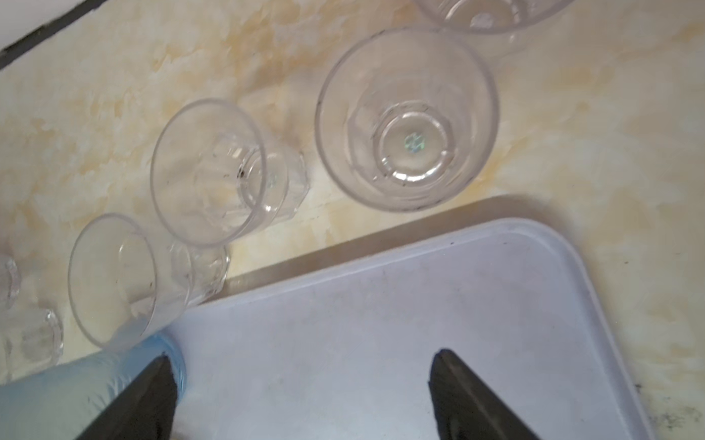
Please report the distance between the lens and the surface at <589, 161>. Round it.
22 centimetres.

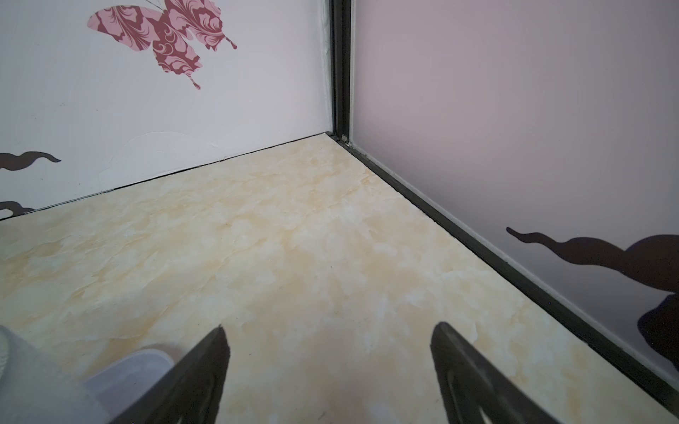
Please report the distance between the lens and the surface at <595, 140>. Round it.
20 centimetres.

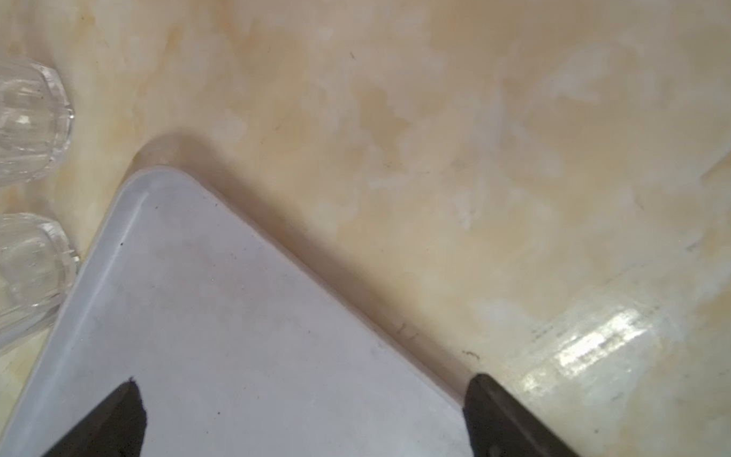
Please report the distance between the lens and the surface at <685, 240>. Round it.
15 centimetres.

